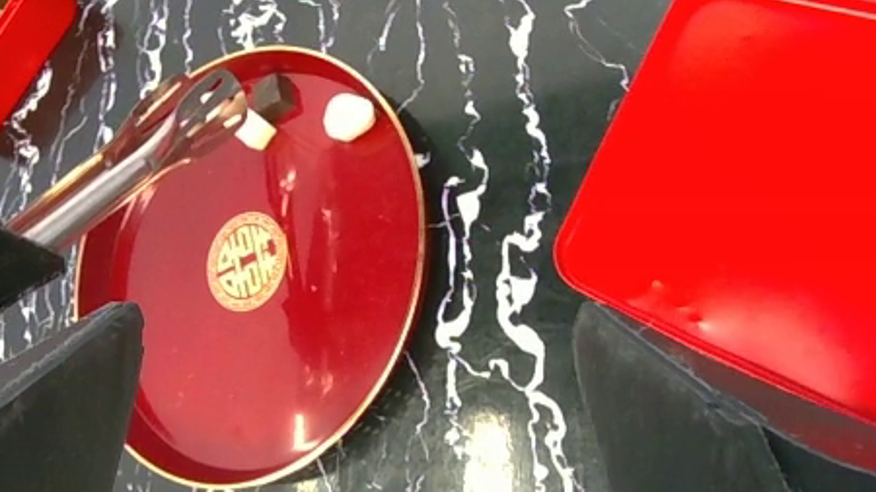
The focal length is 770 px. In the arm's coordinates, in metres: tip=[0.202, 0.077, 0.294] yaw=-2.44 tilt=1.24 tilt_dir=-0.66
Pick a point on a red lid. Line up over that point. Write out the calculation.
Red lid: at (777, 203)
Spot straight below the gripper: (657, 404)
Offset right in the picture ~ 0.069 m
Offset up in the picture ~ 0.092 m
Picture right, in the arm's axes = (cos(yaw), sin(yaw)) = (cos(-2.44), sin(-2.44)) = (-0.764, -0.645)
Picture up, in the arm's axes = (-sin(yaw), cos(yaw)) = (0.645, -0.764)
Move = offset right * picture right + offset up * picture up = 0.069 * (-0.764, -0.645) + 0.092 * (0.645, -0.764) = (0.007, -0.115) m
Goal = tip + move = (0.202, 0.077) + (0.007, -0.115) = (0.209, -0.038) m
Length of the move = sqrt(0.007**2 + (-0.115)**2) = 0.115 m
Lined up before moving (within 0.02 m)? 0.115 >= 0.02, so no
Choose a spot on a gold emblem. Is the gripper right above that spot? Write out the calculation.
Gold emblem: at (246, 267)
Spot straight below the gripper: (657, 404)
Offset right in the picture ~ -0.262 m
Offset up in the picture ~ 0.106 m
Picture right, in the arm's axes = (cos(yaw), sin(yaw)) = (cos(-2.44), sin(-2.44)) = (-0.764, -0.645)
Picture up, in the arm's axes = (-sin(yaw), cos(yaw)) = (0.645, -0.764)
Move = offset right * picture right + offset up * picture up = -0.262 * (-0.764, -0.645) + 0.106 * (0.645, -0.764) = (0.269, 0.088) m
Goal = tip + move = (0.202, 0.077) + (0.269, 0.088) = (0.471, 0.165) m
Length of the move = sqrt(0.269**2 + 0.088**2) = 0.283 m
Lined up (within 0.02 m)? 0.283 >= 0.02, so no
